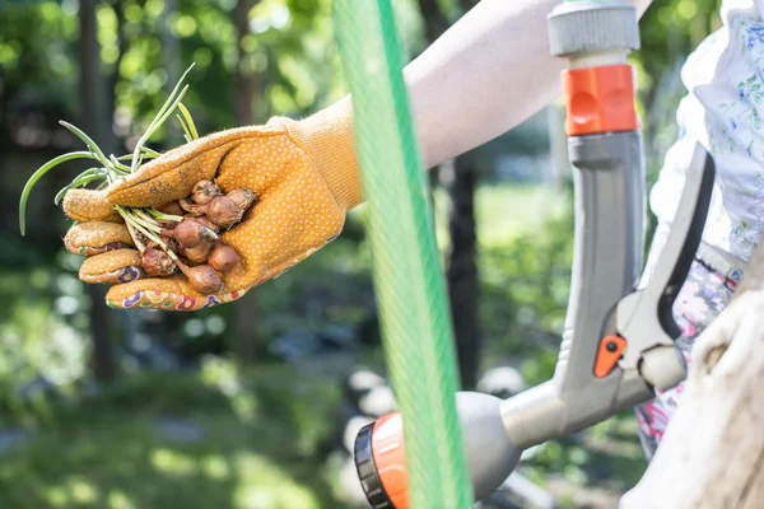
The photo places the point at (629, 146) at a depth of 791 millimeters.
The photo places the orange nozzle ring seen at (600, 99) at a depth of 788 millimeters.
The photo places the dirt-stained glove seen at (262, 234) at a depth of 977 millimeters.
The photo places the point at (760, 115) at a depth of 941 millimeters.
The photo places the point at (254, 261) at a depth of 978 millimeters.
